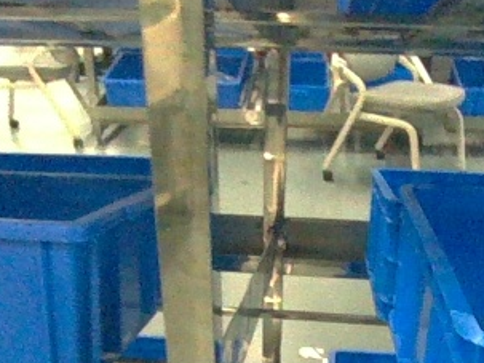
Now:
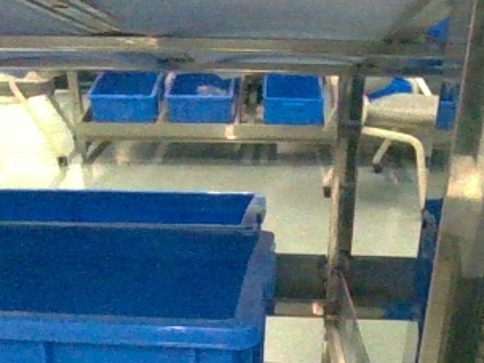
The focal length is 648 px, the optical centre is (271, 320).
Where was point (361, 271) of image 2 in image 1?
[300, 232]
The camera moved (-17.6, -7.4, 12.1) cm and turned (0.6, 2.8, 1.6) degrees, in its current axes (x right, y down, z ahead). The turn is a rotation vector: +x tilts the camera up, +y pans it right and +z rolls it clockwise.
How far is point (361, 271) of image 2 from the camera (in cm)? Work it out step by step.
Match in image 1: (300, 232)
Lens distortion: small
Corrected for the turn = (300, 232) rotated by (-0.6, -2.8, -1.6) degrees = (266, 239)
Shift in x = 266 - 361 = -95 px
Pixels from centre = 266 - 271 = -5 px
Depth = (focal length * move right - pixels from centre * move ahead) / shift = (648 * (-17.6) - (-5) * 12.1) / (-95) = (-11404.8 - (-60.5)) / (-95) = -11344.3 / (-95) = 119.4 cm
